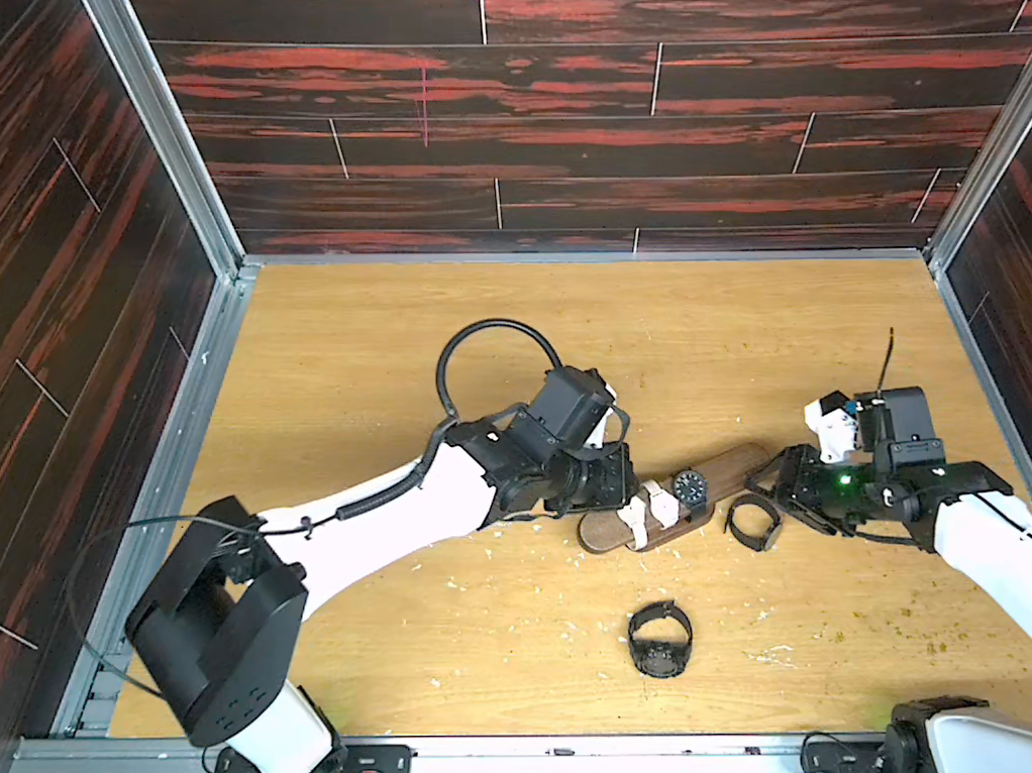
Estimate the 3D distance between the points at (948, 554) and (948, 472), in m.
0.072
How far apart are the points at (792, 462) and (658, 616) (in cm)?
24.0
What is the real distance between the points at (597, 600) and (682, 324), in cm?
45.0
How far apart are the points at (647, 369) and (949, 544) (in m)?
0.536
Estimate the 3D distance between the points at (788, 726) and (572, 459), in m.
0.392
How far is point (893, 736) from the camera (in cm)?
67.6
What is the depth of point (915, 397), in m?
0.686
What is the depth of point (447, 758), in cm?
78.2
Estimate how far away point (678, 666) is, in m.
0.800
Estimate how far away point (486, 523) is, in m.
0.604
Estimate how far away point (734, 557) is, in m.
0.912
